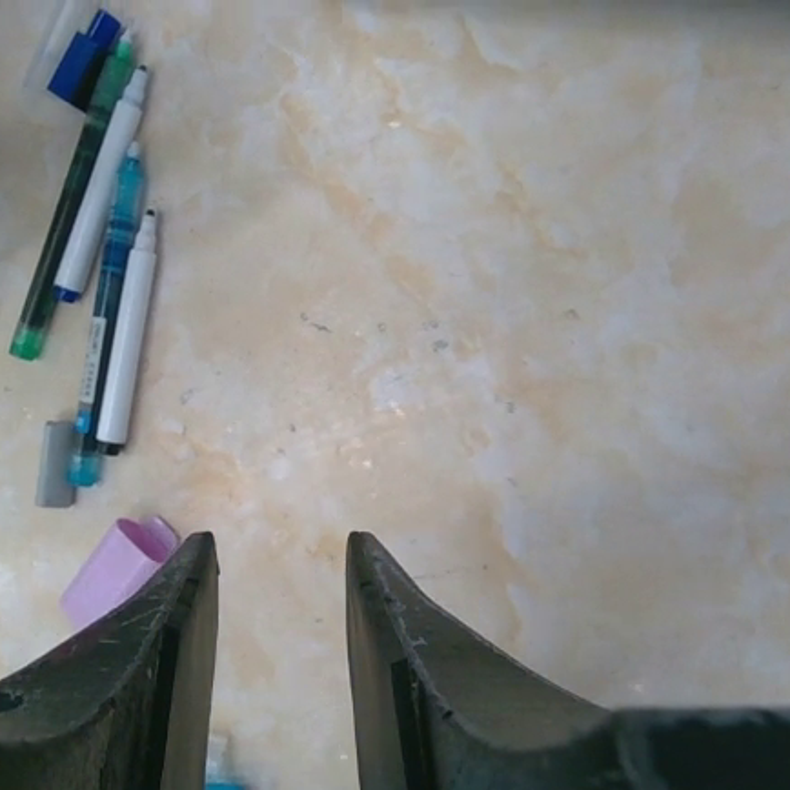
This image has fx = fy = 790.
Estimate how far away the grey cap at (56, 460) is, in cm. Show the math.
Physical span ≈ 3.0 cm
Edge pixels: (56, 421), (56, 506)
Span in the image = 506 − 421 = 85 px
Depth = focal length × physical span / span in the image = 790 × 3.0 / 85 = 27.9 cm
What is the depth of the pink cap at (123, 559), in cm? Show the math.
Physical span ≈ 4.5 cm
Edge pixels: (71, 618), (160, 519)
Span in the image = √((160 − 71)² + (618 − 519)²) = 133 px
Depth = focal length × physical span / span in the image = 790 × 4.5 / 133 = 26.7 cm
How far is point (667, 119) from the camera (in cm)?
21.9
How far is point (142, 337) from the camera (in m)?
0.276
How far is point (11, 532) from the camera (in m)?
0.297
